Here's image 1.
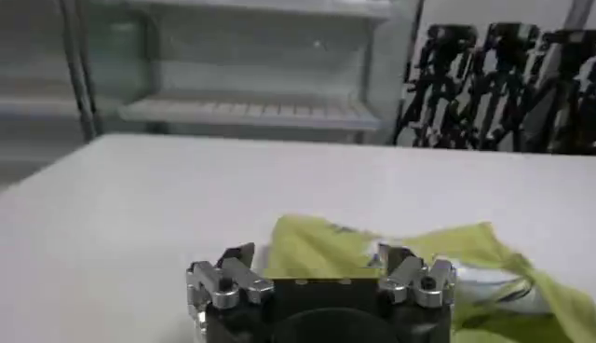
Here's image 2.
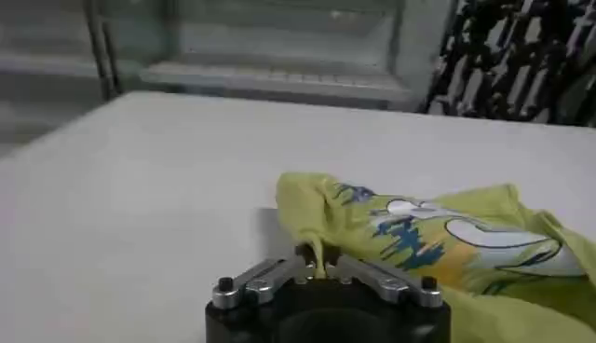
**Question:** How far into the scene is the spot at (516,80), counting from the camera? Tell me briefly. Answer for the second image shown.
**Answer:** Roughly 45.3 inches from the viewpoint.

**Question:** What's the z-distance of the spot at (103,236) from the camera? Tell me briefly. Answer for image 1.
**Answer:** About 13.3 inches.

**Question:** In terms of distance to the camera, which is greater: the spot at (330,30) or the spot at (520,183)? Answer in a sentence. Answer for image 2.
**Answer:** The spot at (330,30) is more distant.

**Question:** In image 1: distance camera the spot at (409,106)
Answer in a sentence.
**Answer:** I'd estimate 53.9 inches.

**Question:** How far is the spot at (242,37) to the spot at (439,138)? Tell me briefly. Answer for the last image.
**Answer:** About 41.9 inches apart.

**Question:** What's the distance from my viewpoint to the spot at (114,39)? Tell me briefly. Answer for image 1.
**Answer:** Close to 42.5 inches.

